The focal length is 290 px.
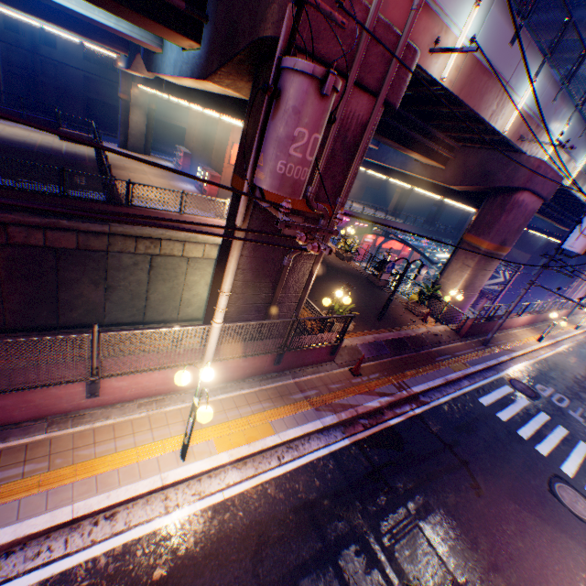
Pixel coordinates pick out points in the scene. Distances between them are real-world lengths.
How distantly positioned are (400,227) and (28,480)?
48033 millimetres

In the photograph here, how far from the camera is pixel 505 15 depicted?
8992 mm

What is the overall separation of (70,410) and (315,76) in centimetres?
757

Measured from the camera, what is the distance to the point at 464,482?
8.20 metres

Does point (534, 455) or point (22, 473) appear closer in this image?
point (22, 473)

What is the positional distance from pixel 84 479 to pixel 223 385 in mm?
3462

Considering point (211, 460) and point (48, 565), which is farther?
point (211, 460)

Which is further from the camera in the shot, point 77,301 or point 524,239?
point 524,239

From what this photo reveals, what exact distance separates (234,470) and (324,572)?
2480 mm

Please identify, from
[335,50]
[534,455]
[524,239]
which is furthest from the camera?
[524,239]

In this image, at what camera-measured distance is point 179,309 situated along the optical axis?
18.7 meters

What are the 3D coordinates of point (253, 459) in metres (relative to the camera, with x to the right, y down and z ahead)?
(-0.92, 3.86, 6.80)

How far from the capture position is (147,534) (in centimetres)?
507

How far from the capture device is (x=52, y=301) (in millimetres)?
14672

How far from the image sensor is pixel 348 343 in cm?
1166

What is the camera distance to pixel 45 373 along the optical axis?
569 centimetres

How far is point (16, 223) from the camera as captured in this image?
12.2m

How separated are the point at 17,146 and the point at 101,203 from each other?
13429 millimetres

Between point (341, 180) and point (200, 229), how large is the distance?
1073 cm

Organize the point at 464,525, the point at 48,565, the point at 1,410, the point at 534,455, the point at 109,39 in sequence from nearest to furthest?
the point at 48,565, the point at 1,410, the point at 464,525, the point at 534,455, the point at 109,39

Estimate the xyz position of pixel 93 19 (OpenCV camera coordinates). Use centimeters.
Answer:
(-730, -1001, 1073)

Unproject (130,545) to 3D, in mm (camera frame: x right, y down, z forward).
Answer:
(-2704, 4197, 4875)

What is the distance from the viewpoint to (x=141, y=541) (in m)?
4.96
